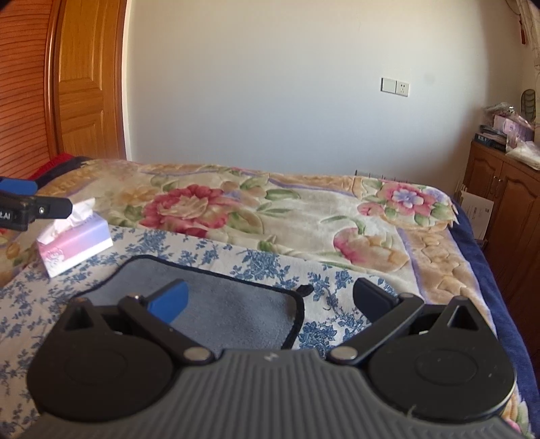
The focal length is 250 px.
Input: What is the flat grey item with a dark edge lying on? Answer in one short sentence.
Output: It is lying on the white sheet with blue flowers.
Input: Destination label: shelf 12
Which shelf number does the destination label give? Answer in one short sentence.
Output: The label gives shelf 12.
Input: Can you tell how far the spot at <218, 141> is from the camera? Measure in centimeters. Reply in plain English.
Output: Its depth is about 142.9 cm.
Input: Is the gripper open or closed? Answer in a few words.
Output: It is open.
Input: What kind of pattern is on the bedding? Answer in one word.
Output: Floral
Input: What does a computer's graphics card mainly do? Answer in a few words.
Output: Renders images for the display
